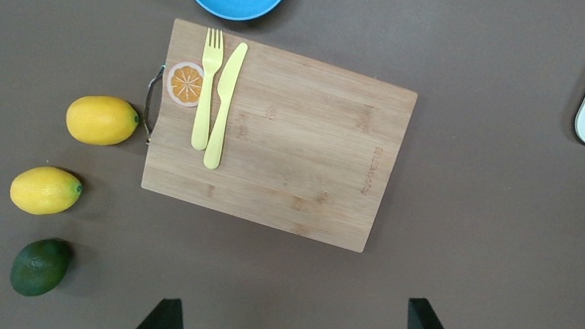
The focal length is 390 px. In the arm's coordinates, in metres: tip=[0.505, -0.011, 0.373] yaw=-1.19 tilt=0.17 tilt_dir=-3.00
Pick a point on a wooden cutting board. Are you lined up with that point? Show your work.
Wooden cutting board: at (315, 128)
Going straight down, the gripper lands at: (323, 139)
Gap right in the image ≈ -0.010 m
Gap up in the image ≈ 0.016 m
Image right, in the arm's axes = (cos(yaw), sin(yaw)) = (cos(-1.19), sin(-1.19)) = (0.372, -0.928)
Image up, in the arm's axes = (-sin(yaw), cos(yaw)) = (0.928, 0.372)
Move = gap right * image right + gap up * image up = -0.010 * (0.372, -0.928) + 0.016 * (0.928, 0.372) = (0.011, 0.015) m
Target = tip + move = (0.505, -0.011) + (0.011, 0.015) = (0.516, 0.004) m
Length of the move = sqrt(0.011^2 + 0.015^2) = 0.019 m
Lined up (within 0.02 m)? 0.019 < 0.02, so yes
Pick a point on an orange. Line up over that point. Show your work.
Orange: at (185, 73)
Going straight down, the gripper lands at: (323, 139)
Gap right in the image ≈ -0.178 m
Gap up in the image ≈ 0.091 m
Image right, in the arm's axes = (cos(yaw), sin(yaw)) = (cos(-1.19), sin(-1.19)) = (0.372, -0.928)
Image up, in the arm's axes = (-sin(yaw), cos(yaw)) = (0.928, 0.372)
Move = gap right * image right + gap up * image up = -0.178 * (0.372, -0.928) + 0.091 * (0.928, 0.372) = (0.018, 0.199) m
Target = tip + move = (0.505, -0.011) + (0.018, 0.199) = (0.523, 0.188) m
Length of the move = sqrt(0.018^2 + 0.199^2) = 0.200 m
Lined up before the move (within 0.02 m)? 0.200 >= 0.02, so no
